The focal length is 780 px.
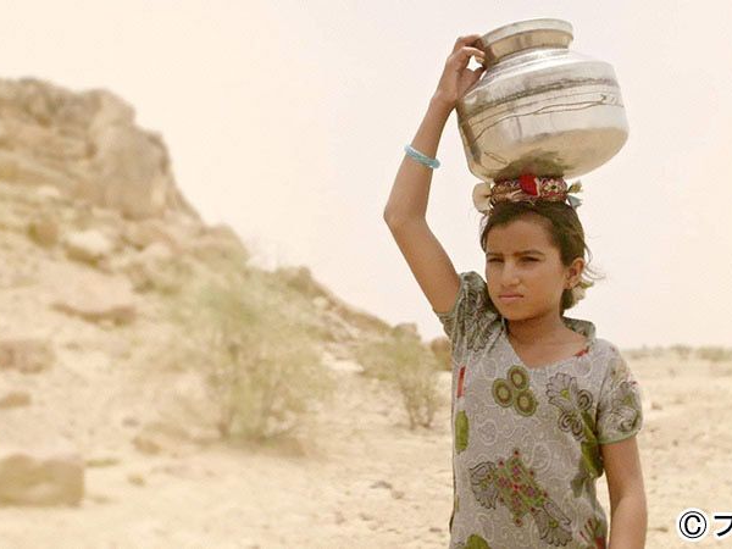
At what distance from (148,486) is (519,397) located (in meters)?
5.25

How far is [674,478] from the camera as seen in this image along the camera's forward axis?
6492 mm

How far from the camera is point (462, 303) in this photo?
5.79ft

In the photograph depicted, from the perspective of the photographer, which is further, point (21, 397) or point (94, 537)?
point (21, 397)

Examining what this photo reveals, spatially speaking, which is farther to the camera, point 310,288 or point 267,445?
point 310,288

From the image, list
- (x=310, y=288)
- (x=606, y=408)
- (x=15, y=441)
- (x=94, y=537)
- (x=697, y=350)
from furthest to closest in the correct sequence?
(x=697, y=350) → (x=310, y=288) → (x=15, y=441) → (x=94, y=537) → (x=606, y=408)

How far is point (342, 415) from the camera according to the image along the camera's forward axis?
31.2 feet

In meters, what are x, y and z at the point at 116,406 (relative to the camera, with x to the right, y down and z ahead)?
(-2.91, 1.55, 9.18)

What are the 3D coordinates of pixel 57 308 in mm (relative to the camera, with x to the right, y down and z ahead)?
(-5137, 560, 13137)

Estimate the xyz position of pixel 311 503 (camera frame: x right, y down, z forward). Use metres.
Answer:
(-0.42, 1.78, 6.08)

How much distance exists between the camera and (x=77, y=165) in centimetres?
2535

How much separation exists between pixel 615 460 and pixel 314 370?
21.6ft

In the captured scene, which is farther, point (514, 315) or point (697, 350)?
point (697, 350)

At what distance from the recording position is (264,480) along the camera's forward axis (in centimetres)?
669

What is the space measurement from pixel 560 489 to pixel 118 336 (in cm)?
1186

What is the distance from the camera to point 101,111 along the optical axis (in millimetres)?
28969

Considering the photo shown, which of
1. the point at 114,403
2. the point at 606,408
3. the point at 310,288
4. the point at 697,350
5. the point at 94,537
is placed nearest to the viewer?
the point at 606,408

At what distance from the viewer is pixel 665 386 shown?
1311 centimetres

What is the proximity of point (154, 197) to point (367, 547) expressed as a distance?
802 inches

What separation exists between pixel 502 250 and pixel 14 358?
957cm

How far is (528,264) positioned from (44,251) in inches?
655

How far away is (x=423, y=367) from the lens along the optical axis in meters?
9.32

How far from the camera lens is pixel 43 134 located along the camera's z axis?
26.1 metres
